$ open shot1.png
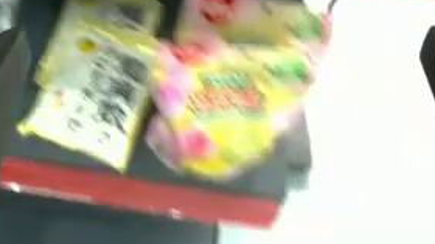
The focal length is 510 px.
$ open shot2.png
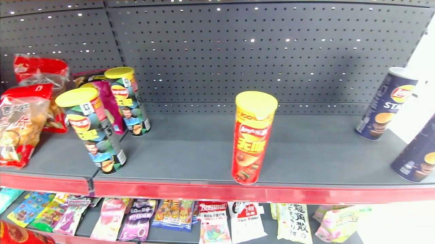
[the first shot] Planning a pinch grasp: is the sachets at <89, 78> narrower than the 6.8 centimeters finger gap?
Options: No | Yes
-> No
